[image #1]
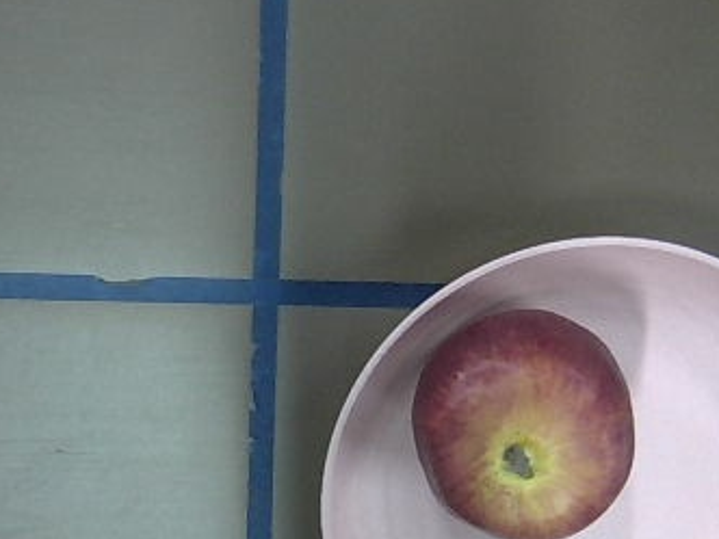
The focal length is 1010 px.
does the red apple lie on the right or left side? Right.
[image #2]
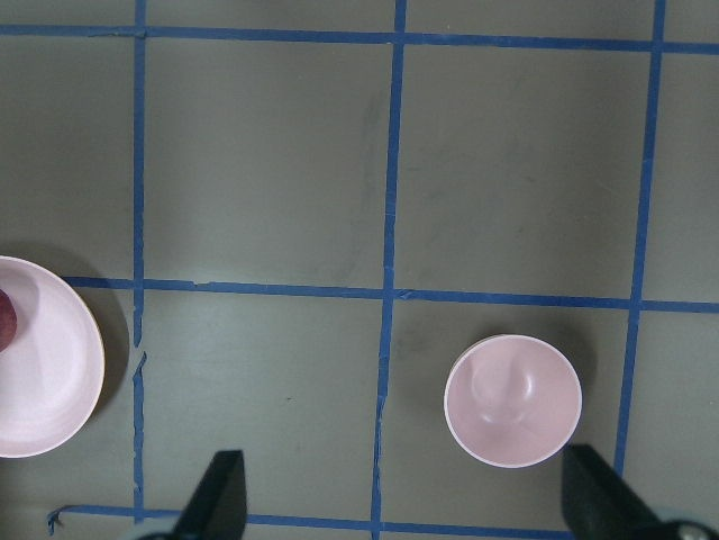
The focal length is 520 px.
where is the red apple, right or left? Left.
